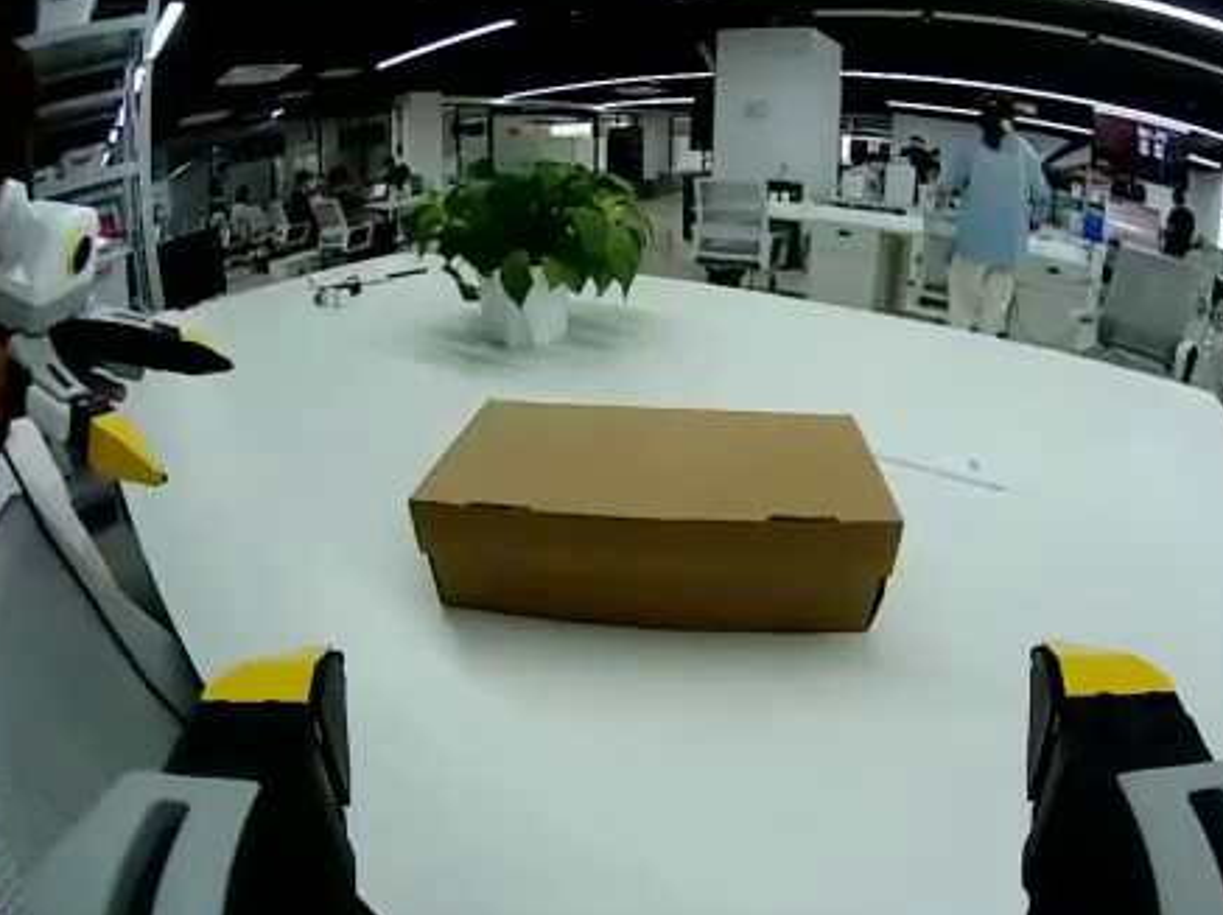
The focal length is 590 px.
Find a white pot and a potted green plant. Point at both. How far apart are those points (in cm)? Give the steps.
White pot: pixel (535, 323), depth ≈ 87.8 cm
Potted green plant: pixel (549, 228), depth ≈ 78.7 cm
Gap in the image plane ≈ 12.9 cm
Depth gap = 87.8 − 78.7 = 9.1 cm
Distance = √(gap in the image plane² + depth gap²) = √(12.9² + 9.1²) = 15.8 cm
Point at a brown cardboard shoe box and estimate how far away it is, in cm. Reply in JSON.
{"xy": [580, 513], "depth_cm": 32.4}
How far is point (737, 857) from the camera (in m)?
0.21
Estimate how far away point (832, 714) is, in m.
0.29
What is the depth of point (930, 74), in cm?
512.1
